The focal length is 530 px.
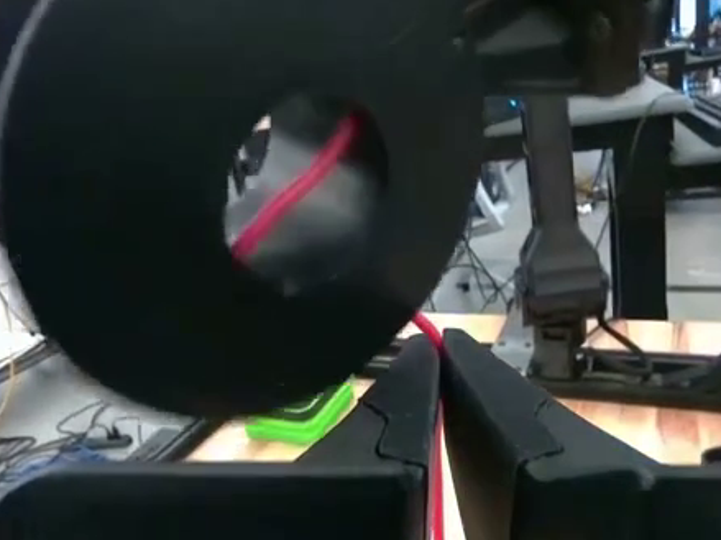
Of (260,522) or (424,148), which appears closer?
(260,522)

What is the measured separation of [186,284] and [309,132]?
0.093ft

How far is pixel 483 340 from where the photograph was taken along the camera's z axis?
26.73 inches

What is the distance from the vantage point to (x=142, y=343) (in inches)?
2.49

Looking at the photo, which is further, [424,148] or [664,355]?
[664,355]

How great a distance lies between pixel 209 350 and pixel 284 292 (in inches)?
0.47

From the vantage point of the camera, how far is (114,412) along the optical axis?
2.196 meters

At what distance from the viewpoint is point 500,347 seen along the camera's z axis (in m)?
0.625

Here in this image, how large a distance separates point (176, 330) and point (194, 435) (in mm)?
592

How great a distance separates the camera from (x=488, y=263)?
2.533m

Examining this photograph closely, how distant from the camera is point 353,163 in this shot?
0.076 m

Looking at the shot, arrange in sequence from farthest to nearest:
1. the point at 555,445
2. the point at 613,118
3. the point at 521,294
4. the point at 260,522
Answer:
1. the point at 613,118
2. the point at 521,294
3. the point at 555,445
4. the point at 260,522

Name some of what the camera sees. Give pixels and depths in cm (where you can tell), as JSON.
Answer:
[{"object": "cord strand", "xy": [437, 509]}, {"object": "round black plastic reel", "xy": [192, 179], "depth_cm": 5.9}]

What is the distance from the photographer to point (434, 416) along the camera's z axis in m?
0.070

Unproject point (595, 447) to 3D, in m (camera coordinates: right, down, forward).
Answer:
(0.027, 0.020, 0.060)

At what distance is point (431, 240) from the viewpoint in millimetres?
83

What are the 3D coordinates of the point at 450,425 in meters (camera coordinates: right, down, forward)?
(0.016, 0.027, 0.090)
